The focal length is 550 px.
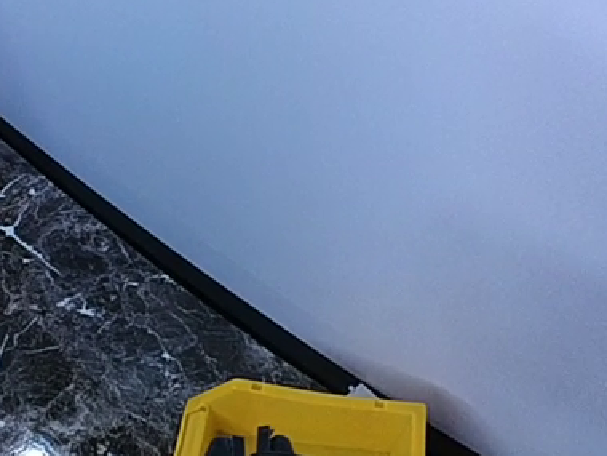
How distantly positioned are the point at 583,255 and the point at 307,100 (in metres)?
0.198

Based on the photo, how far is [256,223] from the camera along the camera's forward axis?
463 mm

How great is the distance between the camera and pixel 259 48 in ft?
1.150

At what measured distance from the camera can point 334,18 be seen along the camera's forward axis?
302 mm

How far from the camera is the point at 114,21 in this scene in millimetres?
431

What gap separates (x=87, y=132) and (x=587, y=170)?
0.505 meters

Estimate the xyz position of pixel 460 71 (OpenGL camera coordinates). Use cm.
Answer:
(8.4, 8.1, -27.3)

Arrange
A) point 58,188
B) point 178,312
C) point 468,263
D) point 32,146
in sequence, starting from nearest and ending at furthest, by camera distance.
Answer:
point 468,263
point 178,312
point 58,188
point 32,146

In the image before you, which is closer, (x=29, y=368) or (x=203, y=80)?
(x=203, y=80)

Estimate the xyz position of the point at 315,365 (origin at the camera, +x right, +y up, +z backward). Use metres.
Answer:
(0.012, -0.128, -0.502)

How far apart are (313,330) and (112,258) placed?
0.742 feet

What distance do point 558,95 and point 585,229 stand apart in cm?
7.8

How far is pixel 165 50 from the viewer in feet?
1.350

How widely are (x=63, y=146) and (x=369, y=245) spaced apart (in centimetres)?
44.3

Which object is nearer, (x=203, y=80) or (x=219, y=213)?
(x=203, y=80)

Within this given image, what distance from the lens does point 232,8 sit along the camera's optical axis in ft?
1.131

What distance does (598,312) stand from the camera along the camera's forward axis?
0.977 ft

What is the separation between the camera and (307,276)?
457 millimetres

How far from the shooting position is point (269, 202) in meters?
0.436

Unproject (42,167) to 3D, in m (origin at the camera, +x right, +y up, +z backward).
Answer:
(-0.348, 0.078, -0.671)

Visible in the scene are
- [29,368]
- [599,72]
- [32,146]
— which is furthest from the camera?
[32,146]

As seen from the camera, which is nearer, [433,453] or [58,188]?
[433,453]

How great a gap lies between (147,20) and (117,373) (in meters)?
0.307
